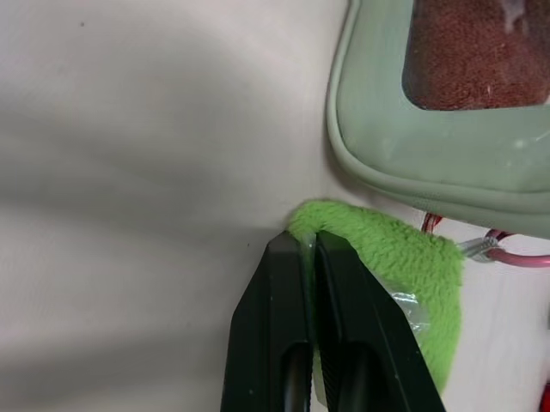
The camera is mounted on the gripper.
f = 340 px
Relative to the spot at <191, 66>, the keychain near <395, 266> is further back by 25 millimetres.
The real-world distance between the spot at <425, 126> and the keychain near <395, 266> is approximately 42 millimetres.
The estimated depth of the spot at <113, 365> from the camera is 77 millimetres.
